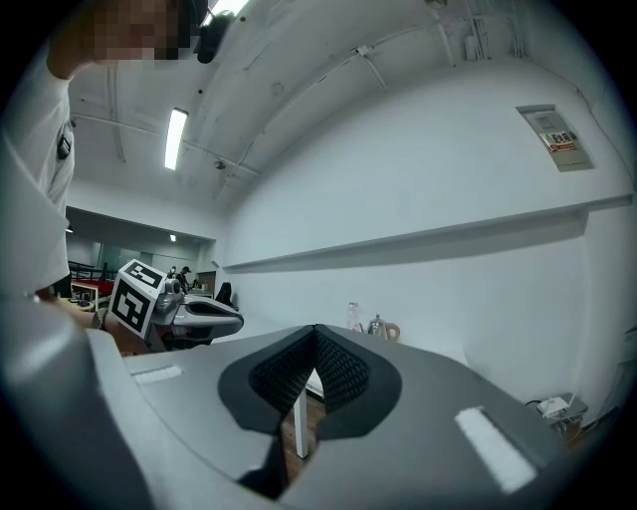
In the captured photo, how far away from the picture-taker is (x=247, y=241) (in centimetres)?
234.9

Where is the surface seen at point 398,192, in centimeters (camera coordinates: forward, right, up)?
(88.8, 53.2, 40.1)

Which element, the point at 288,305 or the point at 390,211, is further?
the point at 288,305

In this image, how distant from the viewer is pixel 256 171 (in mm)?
2518

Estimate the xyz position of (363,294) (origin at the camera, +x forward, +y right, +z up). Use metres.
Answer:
(1.081, 0.342, -0.311)

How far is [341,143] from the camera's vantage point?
131.8 centimetres

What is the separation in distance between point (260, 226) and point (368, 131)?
1.807 metres

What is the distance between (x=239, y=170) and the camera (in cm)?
252.1

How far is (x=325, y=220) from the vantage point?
1274mm

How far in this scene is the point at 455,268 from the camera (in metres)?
0.713

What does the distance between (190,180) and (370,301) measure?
4.152 m

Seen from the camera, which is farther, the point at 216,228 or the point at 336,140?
the point at 216,228

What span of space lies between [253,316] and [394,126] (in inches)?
110.85

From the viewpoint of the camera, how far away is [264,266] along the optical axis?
210.8 centimetres

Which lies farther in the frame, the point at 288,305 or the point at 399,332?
the point at 288,305

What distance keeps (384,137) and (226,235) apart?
3675 mm

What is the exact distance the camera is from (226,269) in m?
3.255
